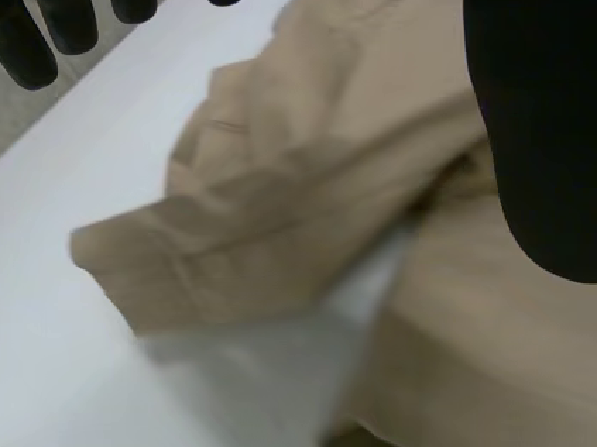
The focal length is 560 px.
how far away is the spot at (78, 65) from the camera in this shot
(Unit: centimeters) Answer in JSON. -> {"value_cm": 62.5}
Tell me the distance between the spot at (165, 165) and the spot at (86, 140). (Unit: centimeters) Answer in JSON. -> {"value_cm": 14.1}
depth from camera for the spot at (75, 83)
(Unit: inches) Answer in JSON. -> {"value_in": 24.7}
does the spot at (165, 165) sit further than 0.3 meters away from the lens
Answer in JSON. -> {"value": true}
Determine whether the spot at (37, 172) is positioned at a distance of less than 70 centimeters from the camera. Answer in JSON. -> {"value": true}
